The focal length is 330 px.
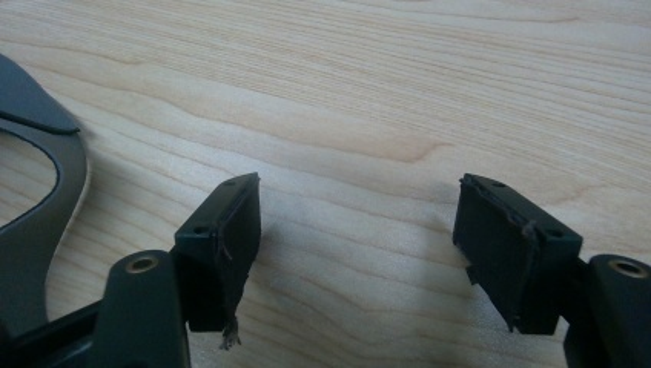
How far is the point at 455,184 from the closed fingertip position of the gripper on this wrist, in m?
0.04

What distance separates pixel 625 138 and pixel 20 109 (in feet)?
0.74

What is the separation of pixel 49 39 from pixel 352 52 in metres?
0.14

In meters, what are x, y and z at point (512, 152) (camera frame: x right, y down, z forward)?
(0.070, -0.012, 0.124)

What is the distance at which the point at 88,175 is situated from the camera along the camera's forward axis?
119 mm

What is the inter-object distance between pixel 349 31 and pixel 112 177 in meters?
0.12

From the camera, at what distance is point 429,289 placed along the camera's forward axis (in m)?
0.10

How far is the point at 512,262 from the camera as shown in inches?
2.71

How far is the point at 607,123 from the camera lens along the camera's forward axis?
13.0cm

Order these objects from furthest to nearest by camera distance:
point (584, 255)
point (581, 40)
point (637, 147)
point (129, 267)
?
point (581, 40), point (637, 147), point (584, 255), point (129, 267)

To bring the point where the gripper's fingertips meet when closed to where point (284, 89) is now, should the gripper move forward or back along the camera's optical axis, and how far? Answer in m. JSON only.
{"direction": "forward", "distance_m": 0.028}

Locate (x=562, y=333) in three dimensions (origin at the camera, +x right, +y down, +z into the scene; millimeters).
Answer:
(59, 37, 82)

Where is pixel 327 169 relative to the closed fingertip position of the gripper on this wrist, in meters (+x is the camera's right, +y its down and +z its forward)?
(-0.008, -0.012, 0.008)

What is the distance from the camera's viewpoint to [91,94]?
139mm

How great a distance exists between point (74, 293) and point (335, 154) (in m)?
0.09

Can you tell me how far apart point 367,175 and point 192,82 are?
0.09 meters

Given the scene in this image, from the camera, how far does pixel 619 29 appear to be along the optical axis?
0.16 m

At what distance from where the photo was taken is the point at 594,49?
0.499 feet

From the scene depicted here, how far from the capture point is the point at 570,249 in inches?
2.40

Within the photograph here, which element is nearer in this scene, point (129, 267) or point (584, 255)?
point (129, 267)

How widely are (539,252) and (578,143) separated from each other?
8.9cm

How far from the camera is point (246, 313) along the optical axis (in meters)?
0.10

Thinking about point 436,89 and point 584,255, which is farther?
point 436,89

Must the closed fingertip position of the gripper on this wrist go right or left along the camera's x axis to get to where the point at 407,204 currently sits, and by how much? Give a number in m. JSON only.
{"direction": "right", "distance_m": 0.019}

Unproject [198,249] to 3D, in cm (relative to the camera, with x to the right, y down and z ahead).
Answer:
(-2.4, 1.3, 6.4)

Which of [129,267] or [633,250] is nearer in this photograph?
[129,267]

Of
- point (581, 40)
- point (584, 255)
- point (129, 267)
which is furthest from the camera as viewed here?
point (581, 40)
